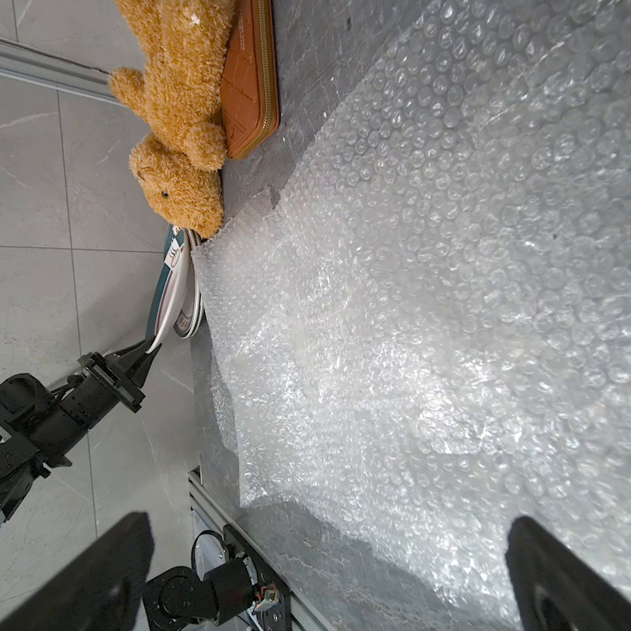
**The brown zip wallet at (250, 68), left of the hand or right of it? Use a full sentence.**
The side of the gripper that the brown zip wallet at (250, 68) is on is the left.

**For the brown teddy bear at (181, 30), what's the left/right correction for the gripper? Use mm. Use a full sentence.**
To be in line with the brown teddy bear at (181, 30), the fingertips should slide 157 millimetres to the left.

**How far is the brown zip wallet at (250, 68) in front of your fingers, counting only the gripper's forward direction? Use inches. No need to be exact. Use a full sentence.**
Ignoring sideways offset, the brown zip wallet at (250, 68) is ahead of the fingertips along the approach axis by 15 inches.

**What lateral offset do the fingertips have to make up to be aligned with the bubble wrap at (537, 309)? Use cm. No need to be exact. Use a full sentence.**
Centering the tool tip on the bubble wrap at (537, 309) calls for a sideways translation of 11 centimetres to the right.

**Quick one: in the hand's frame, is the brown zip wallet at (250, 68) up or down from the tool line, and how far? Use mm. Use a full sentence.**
The TCP, moving up or down in the gripper's own frame to center on the brown zip wallet at (250, 68), needs to go 142 millimetres up.

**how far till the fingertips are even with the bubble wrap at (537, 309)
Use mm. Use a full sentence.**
The approach depth from the fingertips to the bubble wrap at (537, 309) is about 115 millimetres.

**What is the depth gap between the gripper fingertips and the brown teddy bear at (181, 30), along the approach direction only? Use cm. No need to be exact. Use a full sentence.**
In the gripper's forward direction, the gap from the tips to the brown teddy bear at (181, 30) measures 38 centimetres.

